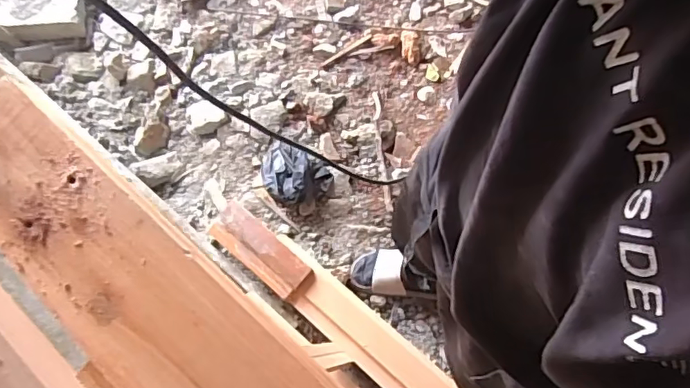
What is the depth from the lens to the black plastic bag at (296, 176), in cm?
142.3
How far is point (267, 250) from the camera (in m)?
1.258
